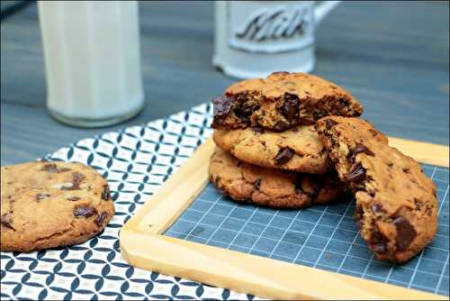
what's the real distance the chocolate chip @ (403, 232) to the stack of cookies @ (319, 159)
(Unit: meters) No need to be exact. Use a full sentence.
The vector from the chocolate chip @ (403, 232) to the stack of cookies @ (319, 159) has a length of 0.07 m.
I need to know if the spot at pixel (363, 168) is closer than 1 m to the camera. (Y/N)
Y.
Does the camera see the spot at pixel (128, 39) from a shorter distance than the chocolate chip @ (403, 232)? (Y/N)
N.
